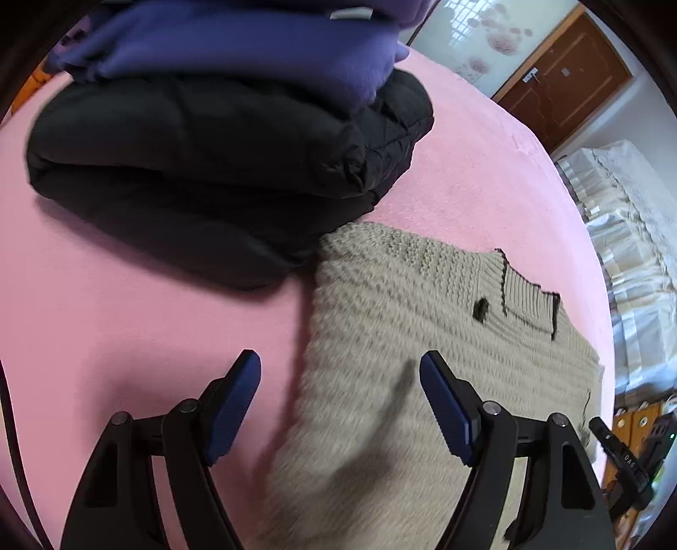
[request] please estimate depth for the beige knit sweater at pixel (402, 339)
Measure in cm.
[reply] 14.4 centimetres, roughly.
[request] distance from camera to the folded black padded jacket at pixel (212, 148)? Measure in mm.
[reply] Roughly 77 millimetres from the viewpoint.
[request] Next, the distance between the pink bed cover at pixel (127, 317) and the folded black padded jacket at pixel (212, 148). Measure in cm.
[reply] I'd say 10.8 centimetres.
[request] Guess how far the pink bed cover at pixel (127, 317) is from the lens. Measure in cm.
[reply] 11.4 centimetres.
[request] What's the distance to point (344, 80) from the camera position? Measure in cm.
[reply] It's about 6.2 centimetres away.
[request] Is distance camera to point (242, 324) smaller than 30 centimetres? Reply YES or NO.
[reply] YES
